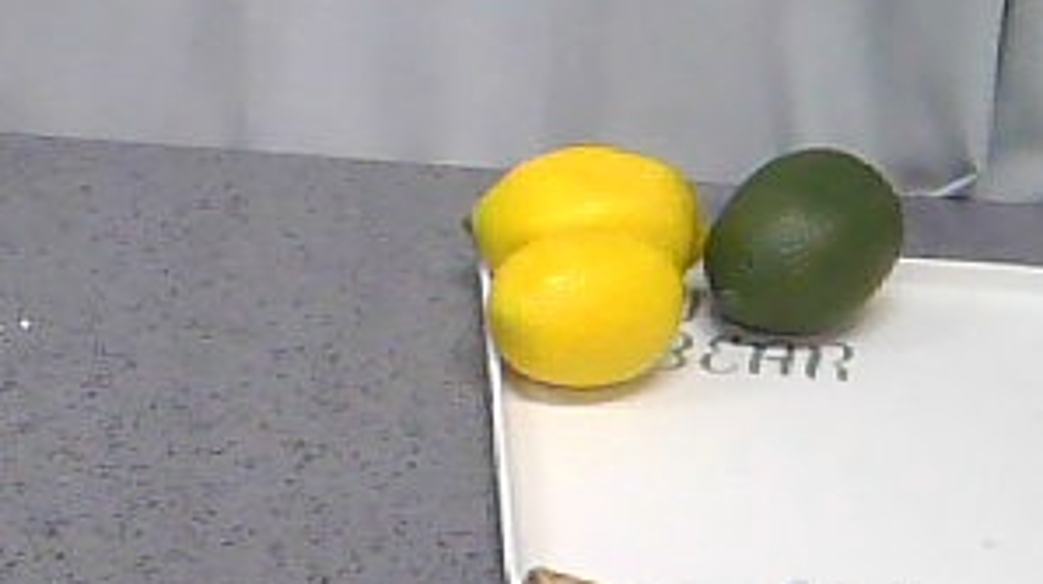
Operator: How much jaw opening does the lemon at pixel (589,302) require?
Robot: 2.7 inches
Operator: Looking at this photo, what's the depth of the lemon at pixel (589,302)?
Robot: 23.5 inches
